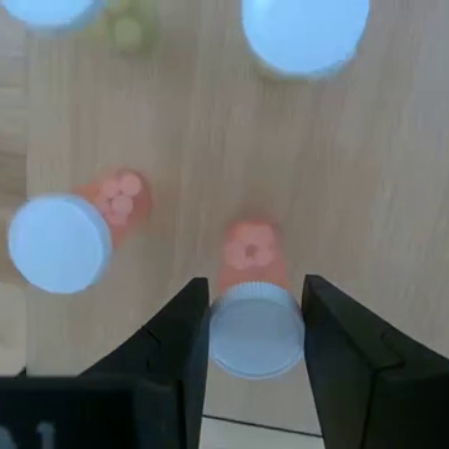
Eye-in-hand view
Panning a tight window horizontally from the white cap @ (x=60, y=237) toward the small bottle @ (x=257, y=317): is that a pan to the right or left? right
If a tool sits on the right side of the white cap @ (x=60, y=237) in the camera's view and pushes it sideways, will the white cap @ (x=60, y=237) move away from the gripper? yes
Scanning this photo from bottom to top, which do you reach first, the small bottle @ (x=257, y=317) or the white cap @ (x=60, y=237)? the small bottle
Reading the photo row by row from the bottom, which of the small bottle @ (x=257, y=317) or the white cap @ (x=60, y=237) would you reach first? the small bottle
